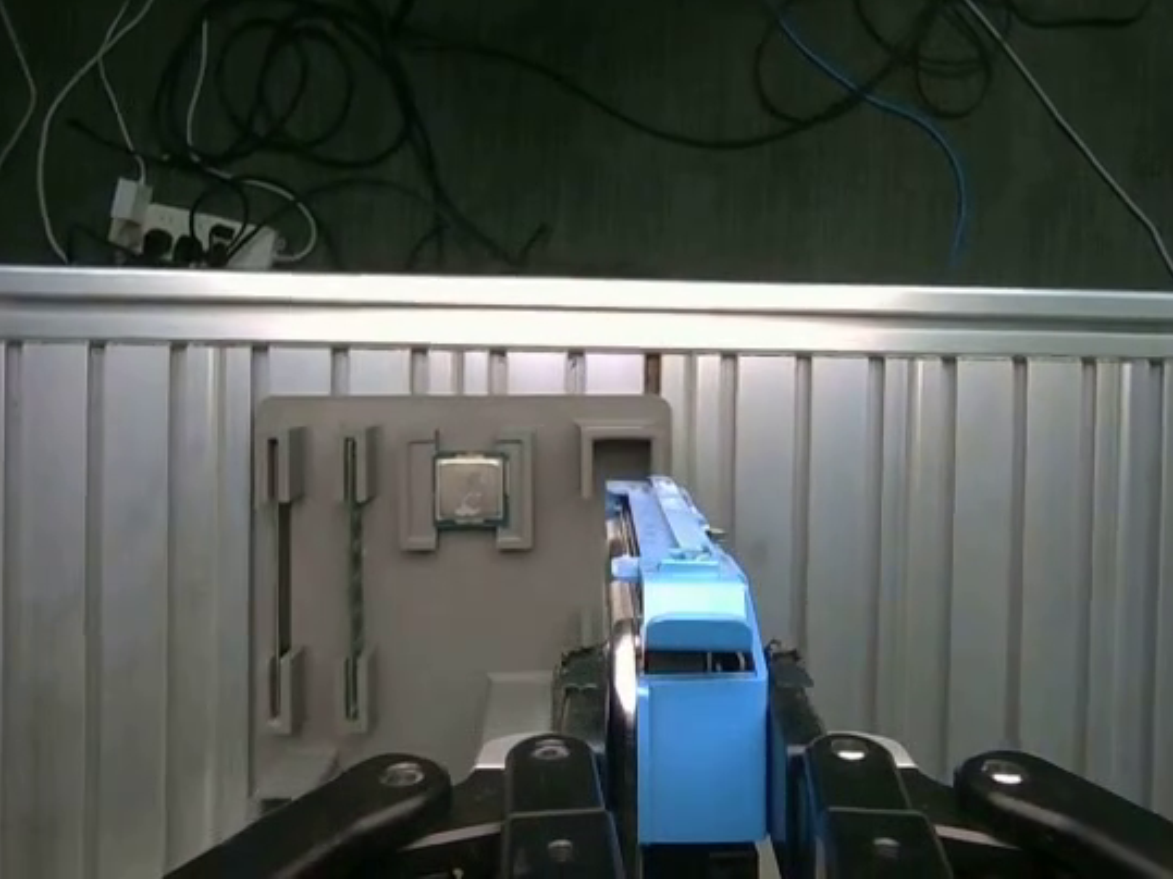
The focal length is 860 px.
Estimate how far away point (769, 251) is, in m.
1.282
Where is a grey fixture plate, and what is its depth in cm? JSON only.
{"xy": [379, 706], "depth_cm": 42.9}
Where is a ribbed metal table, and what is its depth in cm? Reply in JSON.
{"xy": [989, 553], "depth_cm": 46.0}
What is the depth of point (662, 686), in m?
0.131
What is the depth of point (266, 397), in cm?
42.9
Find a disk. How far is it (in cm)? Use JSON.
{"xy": [695, 727], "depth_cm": 13.0}
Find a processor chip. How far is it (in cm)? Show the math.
Location: (464, 486)
Opposite edges: (468, 453), (468, 527)
Apparent size = 527 - 453 = 74 px
Physical size ≈ 3.6 cm
Depth = focal length × physical size / apparent size = 860 × 3.6 / 74 = 41.8 cm
